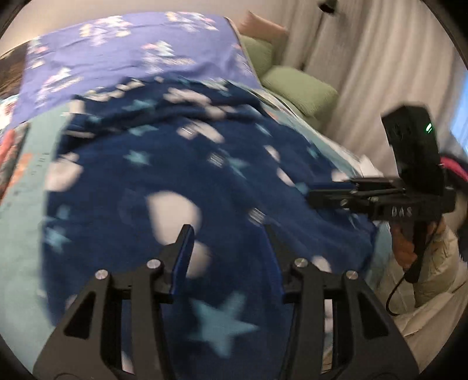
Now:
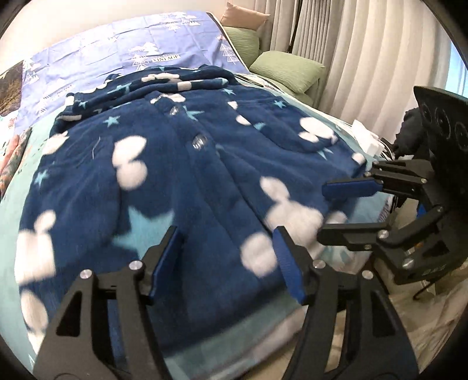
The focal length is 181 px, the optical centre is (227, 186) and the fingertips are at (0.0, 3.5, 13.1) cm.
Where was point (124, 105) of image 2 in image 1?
[145, 130]
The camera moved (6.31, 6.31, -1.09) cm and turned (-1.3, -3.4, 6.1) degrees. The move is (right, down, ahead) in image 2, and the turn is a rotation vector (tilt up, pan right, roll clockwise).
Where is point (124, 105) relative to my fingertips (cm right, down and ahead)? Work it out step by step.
In image 1: (145, 130)
Lens distortion: too large to triangulate
Depth ≈ 23.7 cm
Right of the camera ≈ -16.7 cm
Down from the camera ≈ -13.2 cm
From the fingertips = (right, down, depth) - fingertips = (-16.7, -13.2, 23.7) - (0.0, 3.5, 13.1) = (-16.7, -16.7, 10.6) cm
Between the fingers? no
